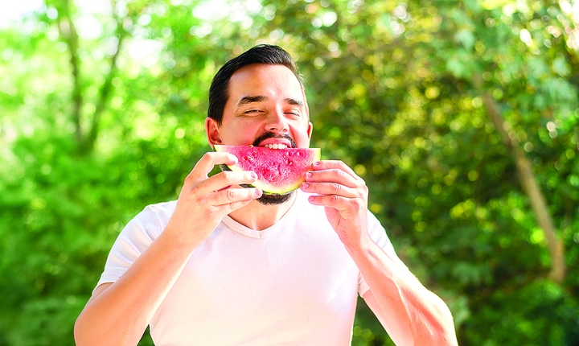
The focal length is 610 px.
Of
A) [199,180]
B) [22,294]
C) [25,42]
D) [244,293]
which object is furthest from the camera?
[25,42]

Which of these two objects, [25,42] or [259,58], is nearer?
[259,58]

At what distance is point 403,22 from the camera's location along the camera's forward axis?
5.06 metres

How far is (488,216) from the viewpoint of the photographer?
6.03 meters

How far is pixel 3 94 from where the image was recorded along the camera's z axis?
1092cm

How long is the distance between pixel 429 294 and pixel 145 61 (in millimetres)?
9172

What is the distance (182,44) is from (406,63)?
85.6 inches

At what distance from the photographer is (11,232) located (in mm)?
9234

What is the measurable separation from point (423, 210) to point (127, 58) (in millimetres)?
7016

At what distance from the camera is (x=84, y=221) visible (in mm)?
8953

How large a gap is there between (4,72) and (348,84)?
7.69m

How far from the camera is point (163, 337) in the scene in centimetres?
216

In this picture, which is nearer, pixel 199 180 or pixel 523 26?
pixel 199 180

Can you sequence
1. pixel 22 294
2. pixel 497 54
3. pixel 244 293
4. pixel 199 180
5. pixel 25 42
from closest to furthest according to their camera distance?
1. pixel 199 180
2. pixel 244 293
3. pixel 497 54
4. pixel 22 294
5. pixel 25 42

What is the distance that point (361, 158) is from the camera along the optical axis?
6043 mm

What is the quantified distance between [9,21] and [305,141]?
968cm

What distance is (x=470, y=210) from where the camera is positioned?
5.94 metres

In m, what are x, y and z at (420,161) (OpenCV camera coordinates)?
(1.29, -0.12, 6.06)

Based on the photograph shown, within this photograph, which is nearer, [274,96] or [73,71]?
[274,96]

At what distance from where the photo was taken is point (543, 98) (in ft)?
14.4

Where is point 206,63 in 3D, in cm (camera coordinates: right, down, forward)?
(-70, -92, 520)

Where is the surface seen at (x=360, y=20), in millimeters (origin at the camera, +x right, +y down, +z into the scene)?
(574, -1229, 4957)

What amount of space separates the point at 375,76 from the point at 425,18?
868mm
